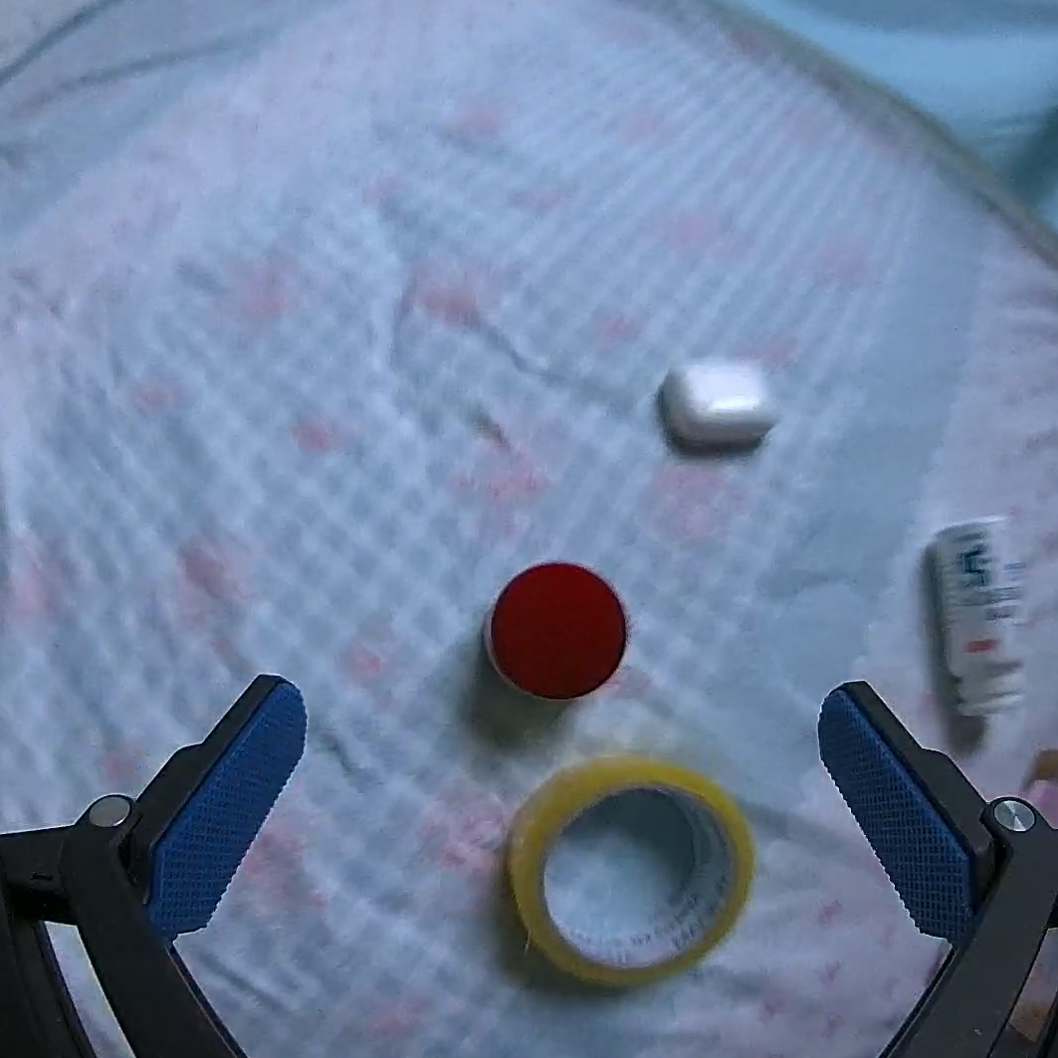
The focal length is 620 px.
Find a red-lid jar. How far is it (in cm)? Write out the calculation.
Location: (557, 630)
Endpoints: (493, 605), (623, 657)
Span in the image = √((623 − 493)² + (657 − 605)²) = 140 px
Physical span ≈ 5.2 cm
Depth = focal length × physical span / span in the image = 620 × 5.2 / 140 = 23.0 cm
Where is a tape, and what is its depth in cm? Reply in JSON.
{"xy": [632, 872], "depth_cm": 23.1}
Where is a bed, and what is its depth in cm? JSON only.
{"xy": [267, 349], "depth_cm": 27.5}
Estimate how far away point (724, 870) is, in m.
0.21
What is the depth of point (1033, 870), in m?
0.05
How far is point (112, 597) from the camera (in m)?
0.22
